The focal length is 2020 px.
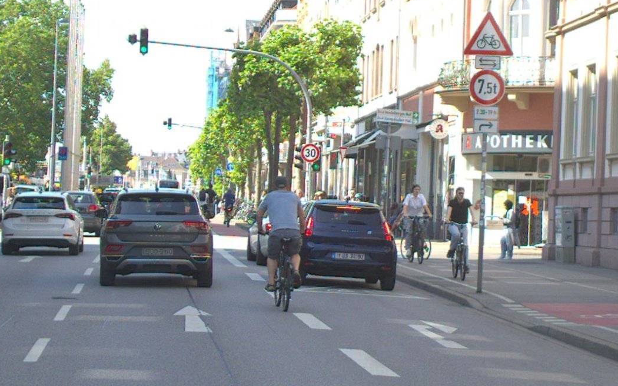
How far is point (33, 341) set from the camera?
19794 mm

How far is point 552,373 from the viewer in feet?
62.7

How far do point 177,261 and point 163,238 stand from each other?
0.41 m

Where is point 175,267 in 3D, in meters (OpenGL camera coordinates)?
(-2.05, -1.13, -30.74)

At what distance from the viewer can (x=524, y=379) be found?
18132 millimetres

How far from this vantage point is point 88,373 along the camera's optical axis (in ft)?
54.2

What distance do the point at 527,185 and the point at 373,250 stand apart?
31917 mm

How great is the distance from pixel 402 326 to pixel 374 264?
30.7 ft

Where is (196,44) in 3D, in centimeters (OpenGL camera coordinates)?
(-367, 484, -6598)

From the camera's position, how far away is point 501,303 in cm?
3076

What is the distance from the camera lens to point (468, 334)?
24.2 metres

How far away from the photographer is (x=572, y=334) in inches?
967

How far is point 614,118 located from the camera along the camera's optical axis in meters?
46.7

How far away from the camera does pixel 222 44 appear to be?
6590cm

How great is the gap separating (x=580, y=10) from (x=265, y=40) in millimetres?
28192

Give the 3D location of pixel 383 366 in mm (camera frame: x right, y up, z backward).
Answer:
(686, -1584, -18527)
